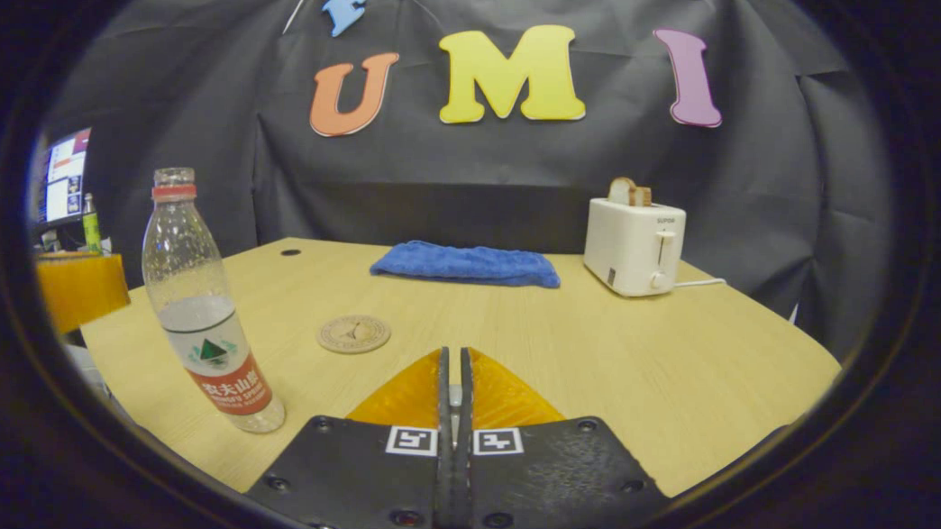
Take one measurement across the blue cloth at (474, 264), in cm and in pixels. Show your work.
Actual size ≈ 34.8 cm
Edge pixels: (384, 256), (556, 272)
Apparent size = √((556 - 384)² + (272 - 256)²) = 173 px
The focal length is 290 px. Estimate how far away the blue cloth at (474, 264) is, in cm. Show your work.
Distance from the camera = focal length × actual size / apparent size = 290 × 34.8 / 173 = 58.3 cm
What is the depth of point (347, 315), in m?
0.365
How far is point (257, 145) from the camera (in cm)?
81.6
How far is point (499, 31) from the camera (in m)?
0.598
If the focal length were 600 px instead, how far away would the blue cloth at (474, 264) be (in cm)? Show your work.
Distance from the camera = focal length × actual size / apparent size = 600 × 34.8 / 173 = 120.7 cm
